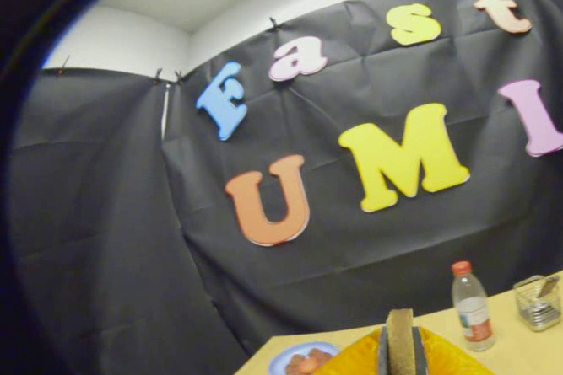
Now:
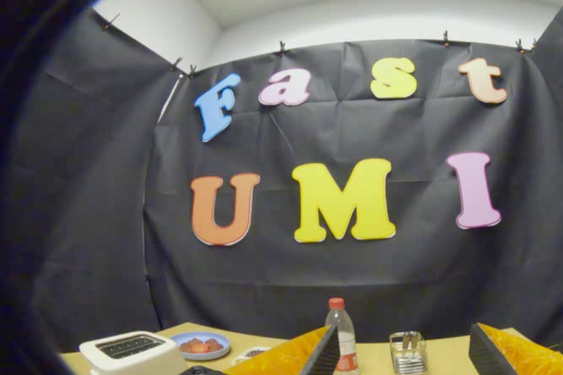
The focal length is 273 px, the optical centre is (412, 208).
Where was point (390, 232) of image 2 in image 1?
[464, 175]
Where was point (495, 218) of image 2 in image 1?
[562, 141]
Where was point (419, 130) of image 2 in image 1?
[459, 68]
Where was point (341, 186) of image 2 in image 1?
[398, 141]
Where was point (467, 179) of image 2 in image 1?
[524, 107]
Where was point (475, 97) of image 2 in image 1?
[502, 29]
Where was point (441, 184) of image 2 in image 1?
[499, 116]
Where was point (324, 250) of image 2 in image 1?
[399, 214]
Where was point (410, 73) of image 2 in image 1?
[428, 16]
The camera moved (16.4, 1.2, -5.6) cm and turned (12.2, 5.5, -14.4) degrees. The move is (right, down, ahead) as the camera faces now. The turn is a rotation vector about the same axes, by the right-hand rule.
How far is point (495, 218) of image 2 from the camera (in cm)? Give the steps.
In image 1: (562, 141)
Lens distortion: too large to triangulate
Depth ≈ 93.4 cm
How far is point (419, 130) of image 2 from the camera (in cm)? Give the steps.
In image 1: (459, 68)
Lens distortion: too large to triangulate
Depth ≈ 98.7 cm
